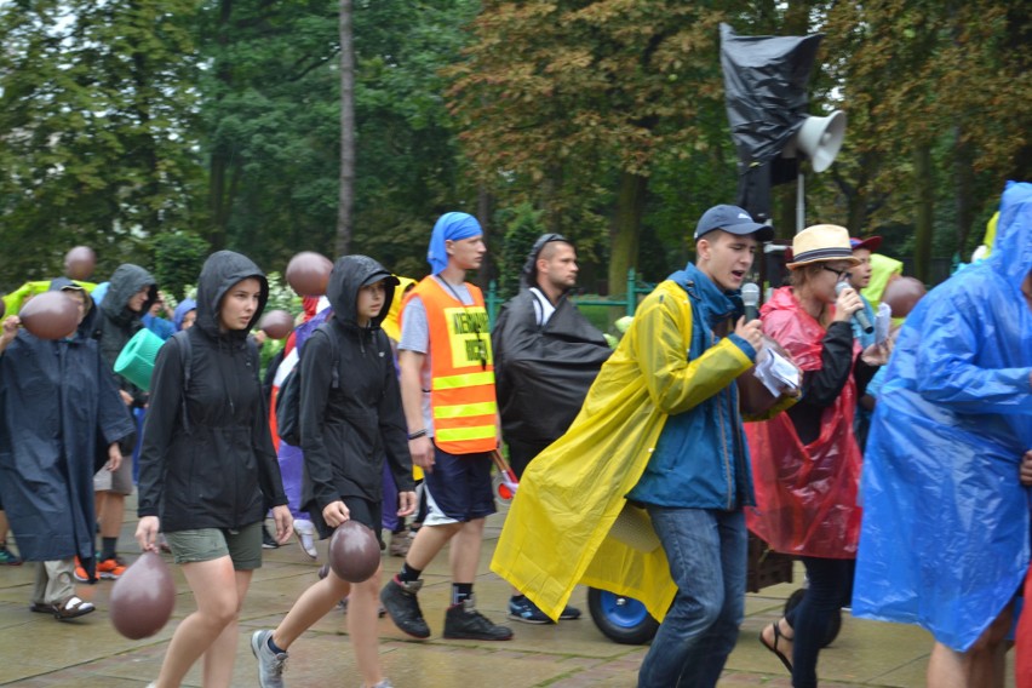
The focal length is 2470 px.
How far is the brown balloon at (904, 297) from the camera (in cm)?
1328.4
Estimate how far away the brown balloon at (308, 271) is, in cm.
1518.2
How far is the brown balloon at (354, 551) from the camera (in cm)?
915.1
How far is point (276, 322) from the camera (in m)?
18.640
